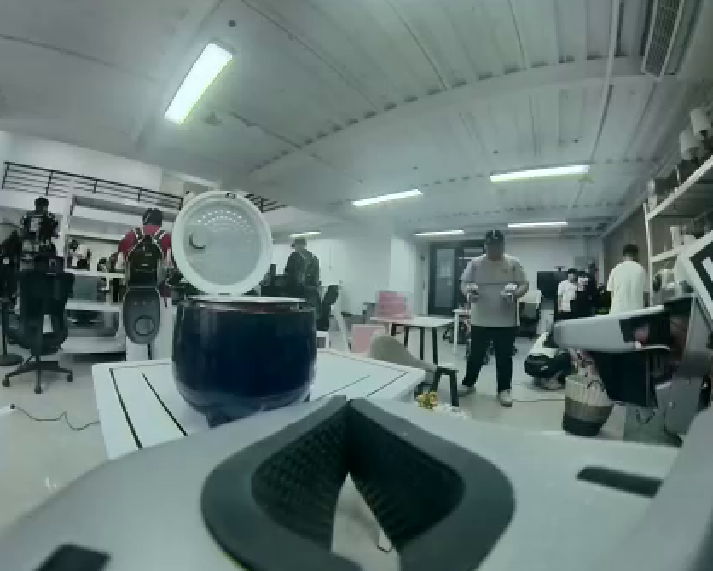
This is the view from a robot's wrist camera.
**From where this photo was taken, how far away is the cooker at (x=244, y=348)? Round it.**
0.4 m

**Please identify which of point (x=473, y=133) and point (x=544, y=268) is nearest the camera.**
point (x=473, y=133)

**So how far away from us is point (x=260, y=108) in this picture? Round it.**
2.3 m

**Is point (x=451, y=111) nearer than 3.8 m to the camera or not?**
yes

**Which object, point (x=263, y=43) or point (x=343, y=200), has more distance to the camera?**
point (x=343, y=200)

